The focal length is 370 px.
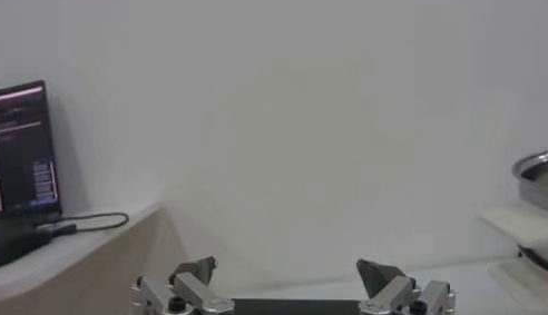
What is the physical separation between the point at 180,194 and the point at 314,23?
386 millimetres

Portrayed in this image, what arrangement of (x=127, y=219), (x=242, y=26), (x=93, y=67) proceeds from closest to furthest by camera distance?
(x=127, y=219) → (x=242, y=26) → (x=93, y=67)

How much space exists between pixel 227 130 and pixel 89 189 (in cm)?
30.7

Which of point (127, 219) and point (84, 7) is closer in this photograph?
point (127, 219)

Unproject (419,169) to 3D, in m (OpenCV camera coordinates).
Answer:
(0.247, 0.021, 0.624)

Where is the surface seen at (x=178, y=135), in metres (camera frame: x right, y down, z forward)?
(-0.176, -0.040, 0.683)

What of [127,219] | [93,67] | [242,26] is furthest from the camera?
[93,67]

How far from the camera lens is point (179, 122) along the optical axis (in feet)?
2.233

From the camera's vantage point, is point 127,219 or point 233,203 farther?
point 233,203

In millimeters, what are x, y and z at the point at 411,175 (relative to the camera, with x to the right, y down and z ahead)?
(234, 31, 627)

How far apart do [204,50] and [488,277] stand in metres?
0.601

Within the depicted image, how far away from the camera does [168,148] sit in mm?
688

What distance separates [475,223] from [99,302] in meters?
0.738

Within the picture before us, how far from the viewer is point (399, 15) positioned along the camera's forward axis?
0.612 m

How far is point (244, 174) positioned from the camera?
0.670 metres

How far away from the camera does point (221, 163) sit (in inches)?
26.57

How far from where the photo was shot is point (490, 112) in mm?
602

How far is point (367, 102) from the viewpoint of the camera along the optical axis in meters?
0.629

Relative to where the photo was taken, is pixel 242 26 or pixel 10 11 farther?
pixel 10 11

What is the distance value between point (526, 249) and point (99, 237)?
48.9 cm

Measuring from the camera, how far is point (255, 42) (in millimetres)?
649

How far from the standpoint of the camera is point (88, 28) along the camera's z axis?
2.276 ft

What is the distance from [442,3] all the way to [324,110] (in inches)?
9.82
